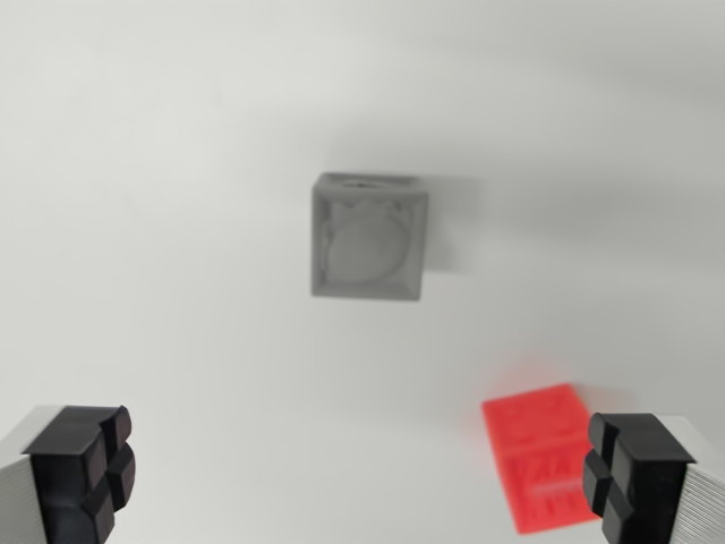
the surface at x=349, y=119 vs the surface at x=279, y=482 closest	the surface at x=349, y=119
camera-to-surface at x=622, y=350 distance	34 cm
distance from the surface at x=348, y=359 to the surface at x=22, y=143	21 cm
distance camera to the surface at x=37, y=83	30 cm
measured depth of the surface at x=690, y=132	30 cm
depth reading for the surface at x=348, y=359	34 cm
